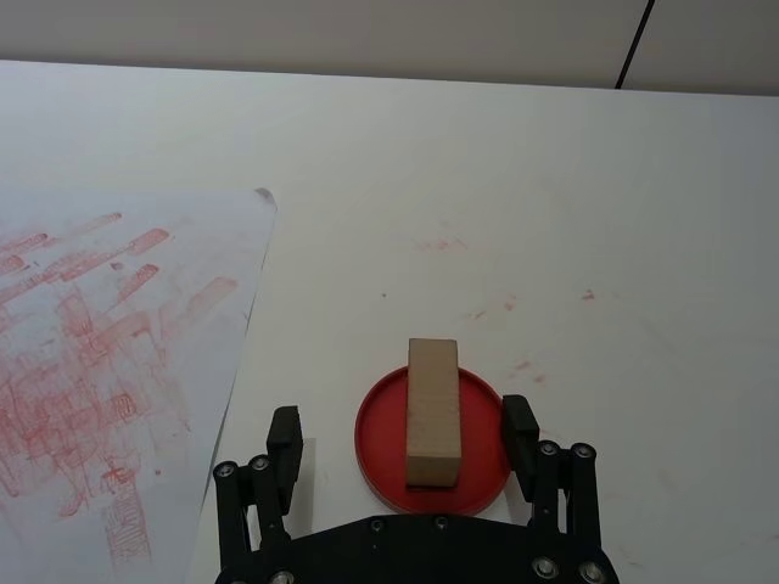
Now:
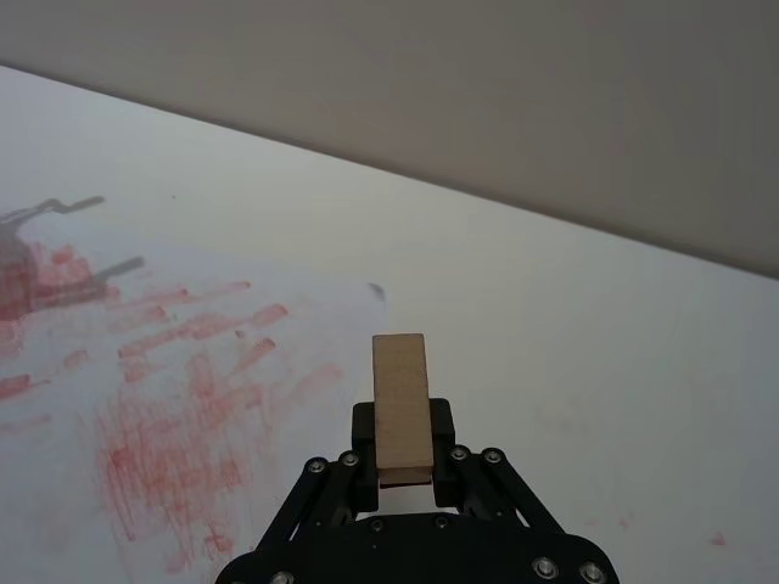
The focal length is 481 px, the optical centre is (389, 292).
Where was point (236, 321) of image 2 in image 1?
[109, 254]
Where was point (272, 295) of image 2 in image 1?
[146, 221]
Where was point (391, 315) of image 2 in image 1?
[282, 218]
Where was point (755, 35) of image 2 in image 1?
out of view
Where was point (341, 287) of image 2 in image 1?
[224, 201]
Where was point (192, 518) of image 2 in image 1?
[87, 458]
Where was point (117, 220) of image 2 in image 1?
out of view
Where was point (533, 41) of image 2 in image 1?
out of view
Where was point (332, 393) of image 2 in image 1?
[229, 304]
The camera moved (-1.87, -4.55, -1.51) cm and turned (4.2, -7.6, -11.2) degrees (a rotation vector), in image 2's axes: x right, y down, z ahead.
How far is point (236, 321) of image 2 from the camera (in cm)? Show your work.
Match in image 1: (109, 254)
Lens distortion: small
Without the rotation = (109, 254) rotated by (-4.2, 7.6, 11.2) degrees = (198, 246)
Disparity in y = 246 − 321 = -75 px
Pixels from centre = 246 − 292 = -46 px
Depth = (focal length × move down − pixels from centre × move ahead) / disparity = (481 × (-4.55) − (-46) × (-1.51)) / (-75) = (-2188.55 − 69.46) / (-75) = -2258.01 / (-75) = 30.1 cm
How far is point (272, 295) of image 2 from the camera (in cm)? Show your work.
Match in image 1: (146, 221)
Lens distortion: small
Without the rotation = (146, 221) rotated by (-4.2, 7.6, 11.2) degrees = (237, 222)
Disparity in y = 222 − 295 = -73 px
Pixels from centre = 222 − 292 = -70 px
Depth = (focal length × move down − pixels from centre × move ahead) / disparity = (481 × (-4.55) − (-70) × (-1.51)) / (-73) = (-2188.55 − 105.7) / (-73) = -2294.25 / (-73) = 31.4 cm
